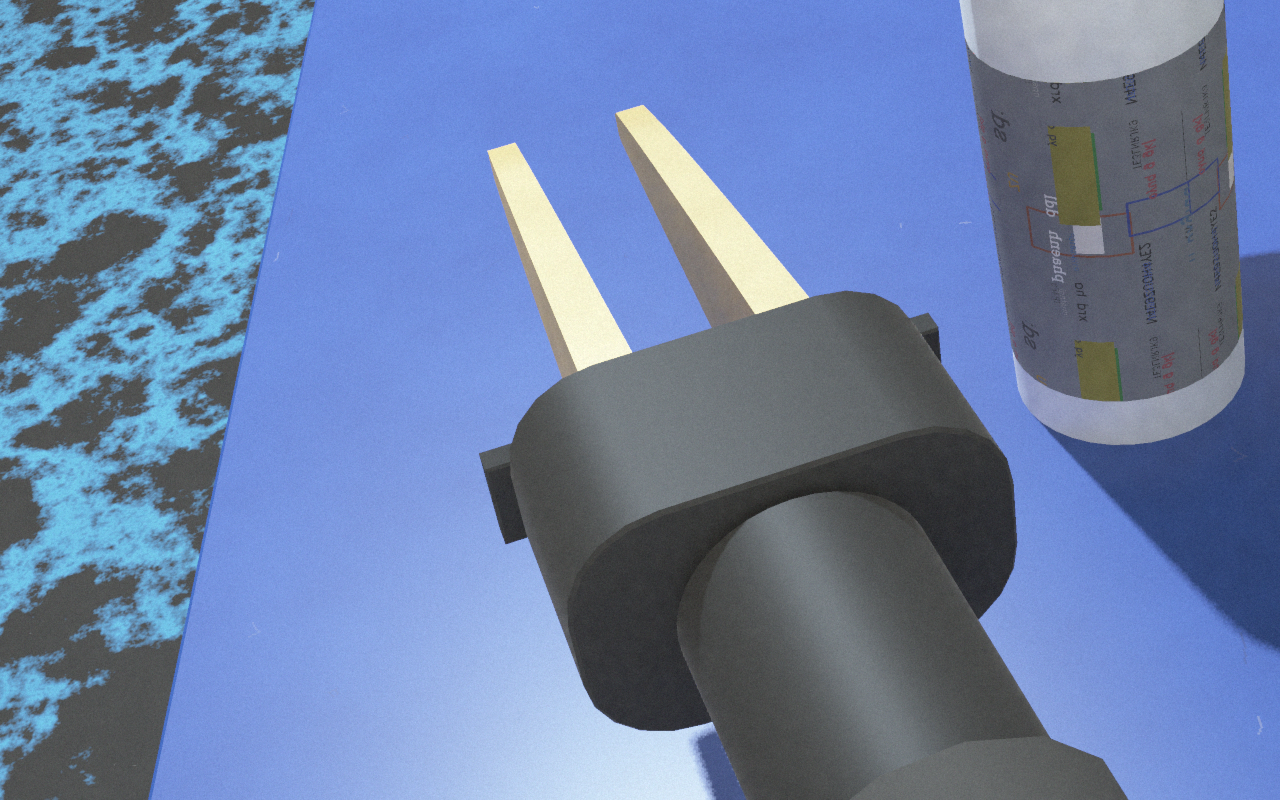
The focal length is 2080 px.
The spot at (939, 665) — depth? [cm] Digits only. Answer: 30.9
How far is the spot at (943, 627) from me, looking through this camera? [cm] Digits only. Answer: 31.7
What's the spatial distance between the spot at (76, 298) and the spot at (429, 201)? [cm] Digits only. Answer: 141.4
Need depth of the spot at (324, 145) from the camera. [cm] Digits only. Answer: 73.8
